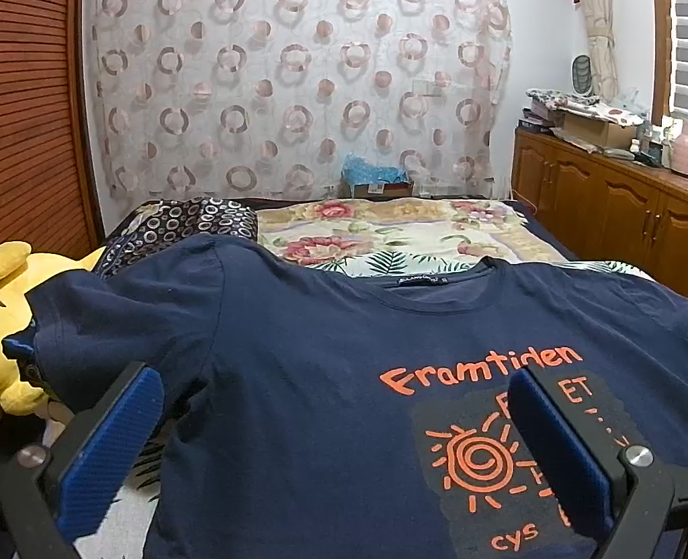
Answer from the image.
How far away from the viewer does the spot at (406, 213) sit, in m? Digits only. Answer: 1.49
ok so the spot at (27, 259) and the spot at (595, 168), which one is further away from the camera in this shot Answer: spot at (595, 168)
For this image, determine the depth of the spot at (534, 211). Give it in m. Digits only. Answer: 2.12
Please report the distance between the lens and the spot at (596, 465). Give it in m. Digits only. Answer: 0.07
Work out how far the spot at (505, 142) is from the camera's viewpoint. Give it in m. Digits only. Answer: 2.19
